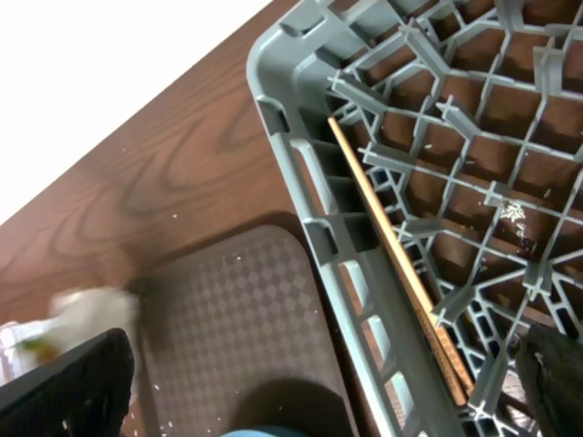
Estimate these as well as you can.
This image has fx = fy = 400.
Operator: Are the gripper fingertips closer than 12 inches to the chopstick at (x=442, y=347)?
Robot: yes
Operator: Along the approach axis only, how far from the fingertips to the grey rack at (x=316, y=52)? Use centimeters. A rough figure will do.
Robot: 26 centimeters
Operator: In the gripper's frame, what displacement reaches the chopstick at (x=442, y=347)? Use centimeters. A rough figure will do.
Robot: right by 9 centimeters; down by 14 centimeters; forward by 15 centimeters
